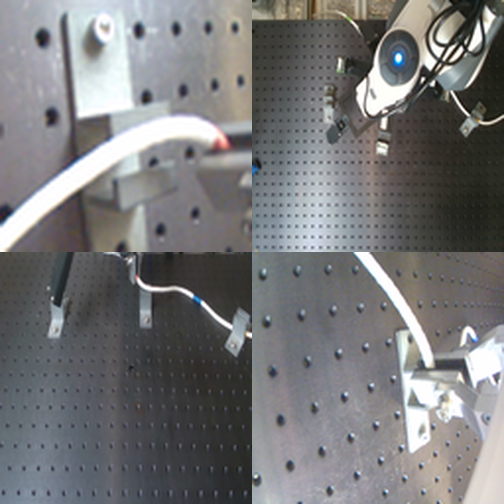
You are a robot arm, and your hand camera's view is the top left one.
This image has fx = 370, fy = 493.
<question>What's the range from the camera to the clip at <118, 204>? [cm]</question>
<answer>13.5 cm.</answer>
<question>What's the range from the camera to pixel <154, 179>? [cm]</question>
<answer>14.3 cm.</answer>
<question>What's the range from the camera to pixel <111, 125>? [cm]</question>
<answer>13.3 cm.</answer>
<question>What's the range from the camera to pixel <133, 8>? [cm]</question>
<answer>17.7 cm.</answer>
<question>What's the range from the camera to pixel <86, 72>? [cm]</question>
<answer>15.6 cm.</answer>
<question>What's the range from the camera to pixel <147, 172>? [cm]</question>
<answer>14.2 cm.</answer>
